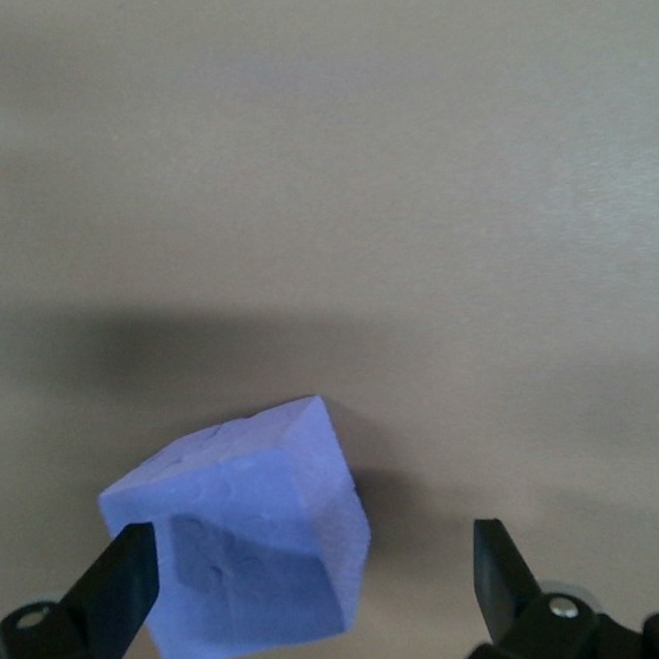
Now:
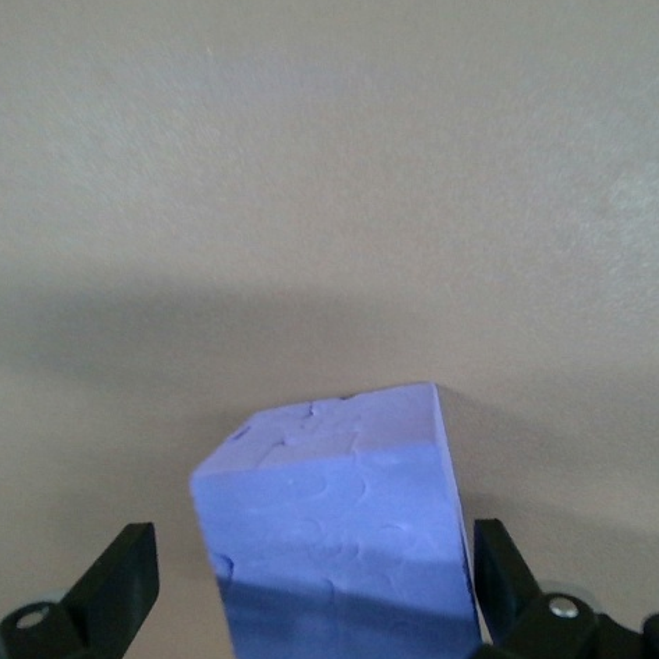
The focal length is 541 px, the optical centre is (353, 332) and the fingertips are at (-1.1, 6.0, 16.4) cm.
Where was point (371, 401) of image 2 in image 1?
[261, 417]
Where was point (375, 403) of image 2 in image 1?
[263, 418]
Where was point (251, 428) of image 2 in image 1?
[165, 452]
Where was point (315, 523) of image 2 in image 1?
[198, 522]
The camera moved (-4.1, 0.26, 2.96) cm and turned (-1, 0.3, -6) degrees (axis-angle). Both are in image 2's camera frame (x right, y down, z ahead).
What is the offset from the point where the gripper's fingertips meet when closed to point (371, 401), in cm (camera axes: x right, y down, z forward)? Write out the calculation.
Match in image 1: (261, 417)
Lens distortion: small
Without the rotation = (261, 417) rotated by (1, -0.3, 6) degrees = (250, 397)
Disparity in x = 250 - 371 = -121 px
Pixels from centre = 250 - 353 = -103 px
Depth = (focal length * move right - pixels from centre * move ahead) / disparity = (541 * (-4.1) - (-103) * 2.96) / (-121) = (-2218.1 - (-304.88)) / (-121) = -1913.22 / (-121) = 15.8 cm
Right of the camera = (x - centre x) * depth / focal length = (371 - 353) * 15.8 / 541 = 0.5 cm
Down from the camera = (y - centre y) * depth / focal length = (401 - 332) * 15.8 / 541 = 2.0 cm
From the fingertips = (right, down, depth) - fingertips = (0.5, 2.0, 15.8) - (-1.1, 6.0, 16.4) = (1.6, -4.0, -0.6) cm
If I closed now, would that point be between the fingertips? no
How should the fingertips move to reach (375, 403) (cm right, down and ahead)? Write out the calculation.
Match in image 1: (263, 418)
Lens distortion: small
Without the rotation = (263, 418) rotated by (1, -0.3, 6) degrees = (252, 398)
Disparity in x = 252 - 375 = -123 px
Pixels from centre = 252 - 353 = -101 px
Depth = (focal length * move right - pixels from centre * move ahead) / disparity = (541 * (-4.1) - (-101) * 2.96) / (-123) = (-2218.1 - (-298.96)) / (-123) = -1919.14 / (-123) = 15.6 cm
Right of the camera = (x - centre x) * depth / focal length = (375 - 353) * 15.6 / 541 = 0.6 cm
Down from the camera = (y - centre y) * depth / focal length = (403 - 332) * 15.6 / 541 = 2.0 cm
From the fingertips = (right, down, depth) - fingertips = (0.6, 2.0, 15.6) - (-1.1, 6.0, 16.4) = (1.7, -4.0, -0.8) cm
If I closed now, would that point be between the fingertips? no
